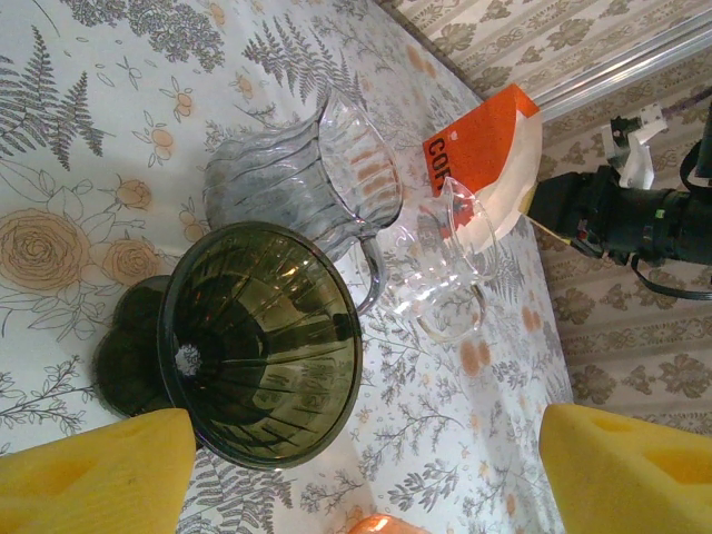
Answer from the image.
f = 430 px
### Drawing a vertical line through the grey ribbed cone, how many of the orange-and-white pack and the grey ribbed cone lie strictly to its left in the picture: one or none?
None

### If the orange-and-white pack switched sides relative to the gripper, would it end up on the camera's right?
No

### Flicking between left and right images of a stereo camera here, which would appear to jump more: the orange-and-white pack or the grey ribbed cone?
The grey ribbed cone

